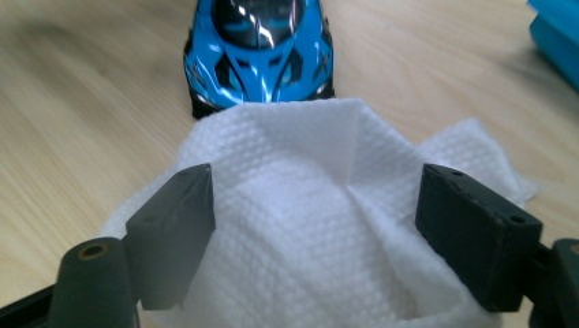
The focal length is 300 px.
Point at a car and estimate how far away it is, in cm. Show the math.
Pixel: (258, 53)
Endpoints: (183, 62), (331, 38)
Apparent size = √((331 - 183)² + (62 - 38)²) = 150 px
Real size ≈ 6.5 cm
Distance = focal length × real size / apparent size = 300 × 6.5 / 150 = 13.0 cm
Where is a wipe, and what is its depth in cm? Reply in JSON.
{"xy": [320, 260], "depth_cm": 8.4}
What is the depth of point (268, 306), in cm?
8.0
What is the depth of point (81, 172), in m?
0.128
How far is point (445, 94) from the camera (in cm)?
14.4
